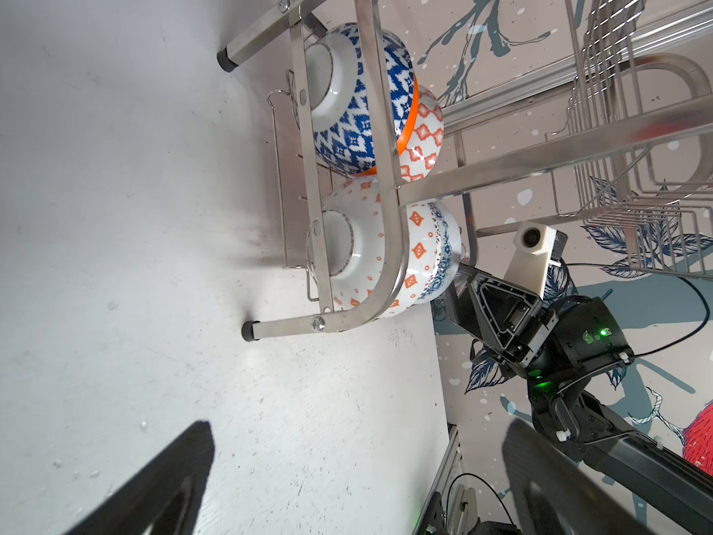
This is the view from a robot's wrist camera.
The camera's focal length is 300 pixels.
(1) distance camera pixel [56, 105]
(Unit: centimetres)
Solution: 16.4
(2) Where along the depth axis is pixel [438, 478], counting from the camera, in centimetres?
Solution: 60.7
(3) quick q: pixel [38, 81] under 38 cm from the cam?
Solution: Yes
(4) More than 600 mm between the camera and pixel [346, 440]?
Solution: No
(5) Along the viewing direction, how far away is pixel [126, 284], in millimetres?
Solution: 183
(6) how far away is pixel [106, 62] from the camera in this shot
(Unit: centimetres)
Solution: 18.7
